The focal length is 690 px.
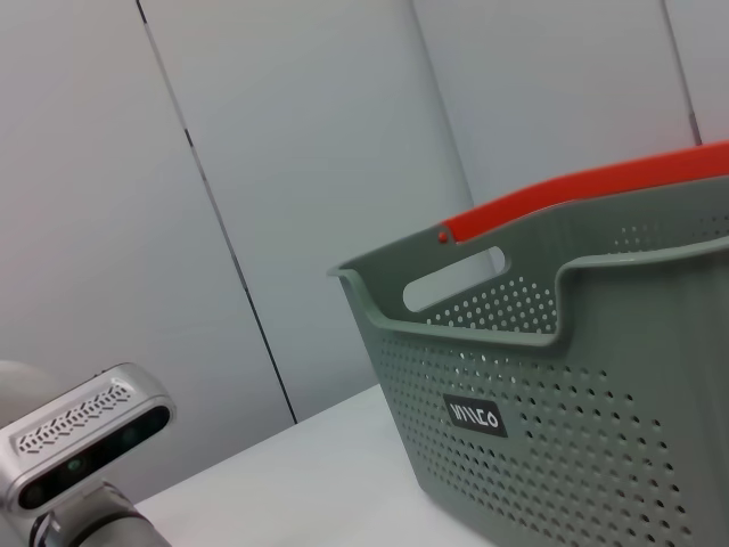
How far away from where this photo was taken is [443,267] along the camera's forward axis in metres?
0.59

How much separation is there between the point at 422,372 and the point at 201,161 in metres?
0.52

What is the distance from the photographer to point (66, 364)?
2.707 feet

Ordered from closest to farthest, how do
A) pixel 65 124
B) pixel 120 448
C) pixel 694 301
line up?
1. pixel 694 301
2. pixel 120 448
3. pixel 65 124

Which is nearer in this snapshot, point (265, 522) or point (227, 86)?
point (265, 522)

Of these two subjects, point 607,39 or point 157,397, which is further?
point 607,39

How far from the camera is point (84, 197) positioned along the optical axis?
0.81 metres

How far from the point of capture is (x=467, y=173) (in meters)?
0.92

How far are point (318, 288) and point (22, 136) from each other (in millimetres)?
388

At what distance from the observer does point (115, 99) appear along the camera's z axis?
814 millimetres

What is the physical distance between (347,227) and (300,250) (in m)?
0.07

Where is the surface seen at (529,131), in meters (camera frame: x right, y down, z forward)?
(0.174, -0.159, 0.767)

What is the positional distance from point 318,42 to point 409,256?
421mm

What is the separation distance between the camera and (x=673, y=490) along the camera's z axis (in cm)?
28.4

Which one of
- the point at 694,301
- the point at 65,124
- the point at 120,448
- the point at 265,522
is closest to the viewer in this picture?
the point at 694,301

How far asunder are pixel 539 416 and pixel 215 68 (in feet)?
2.15

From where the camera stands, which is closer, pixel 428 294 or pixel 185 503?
pixel 185 503

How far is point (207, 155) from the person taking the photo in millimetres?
849

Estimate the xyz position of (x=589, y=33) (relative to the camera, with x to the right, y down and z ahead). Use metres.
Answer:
(0.199, -0.221, 0.636)

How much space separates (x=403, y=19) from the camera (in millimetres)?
902

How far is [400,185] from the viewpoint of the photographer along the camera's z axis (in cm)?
92.2

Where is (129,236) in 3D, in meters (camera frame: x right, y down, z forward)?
(-0.291, -0.046, 0.833)

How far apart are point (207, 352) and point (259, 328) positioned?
0.229ft
